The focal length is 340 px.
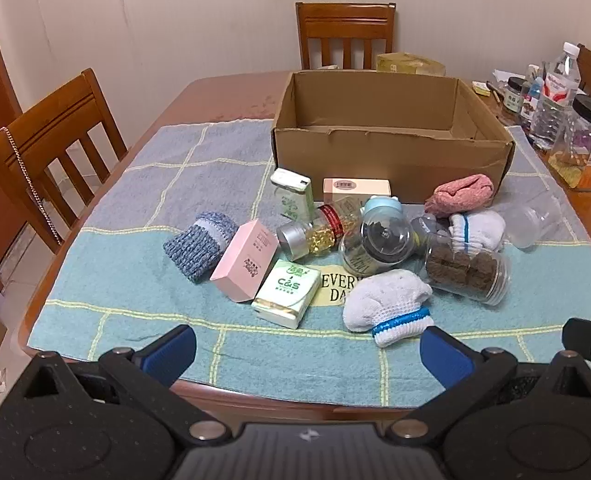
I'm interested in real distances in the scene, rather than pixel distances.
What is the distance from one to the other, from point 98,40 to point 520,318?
182.8 cm

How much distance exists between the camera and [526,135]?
1.783 ft

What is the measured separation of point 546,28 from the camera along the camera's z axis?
3.205ft

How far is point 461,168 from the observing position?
369 mm

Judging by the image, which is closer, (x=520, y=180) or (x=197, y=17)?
(x=520, y=180)

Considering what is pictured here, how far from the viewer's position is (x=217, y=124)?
0.618 m

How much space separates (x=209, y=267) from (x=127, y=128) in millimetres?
1586

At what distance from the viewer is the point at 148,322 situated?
1.075ft

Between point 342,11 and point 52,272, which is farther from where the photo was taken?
point 342,11

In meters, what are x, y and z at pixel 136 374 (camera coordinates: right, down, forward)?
(-0.043, 0.035, 0.080)

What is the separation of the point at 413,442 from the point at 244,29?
4.923 ft

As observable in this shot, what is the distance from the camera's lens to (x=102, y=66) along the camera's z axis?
1.336 metres

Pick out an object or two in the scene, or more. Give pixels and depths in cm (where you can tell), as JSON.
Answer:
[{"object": "pink rectangular carton", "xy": [246, 262], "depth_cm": 33.2}, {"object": "green-and-white tissue pack", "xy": [286, 292], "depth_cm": 32.2}, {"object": "blue-green checked towel", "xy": [137, 306], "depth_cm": 34.3}, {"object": "blue band", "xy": [389, 304]}]

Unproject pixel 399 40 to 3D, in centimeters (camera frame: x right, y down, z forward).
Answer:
(41.6, -82.1, 119.4)

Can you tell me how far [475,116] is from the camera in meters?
0.437

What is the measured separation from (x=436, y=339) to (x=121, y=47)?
1723mm

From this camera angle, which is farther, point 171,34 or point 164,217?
point 171,34

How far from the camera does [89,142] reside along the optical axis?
0.784 metres
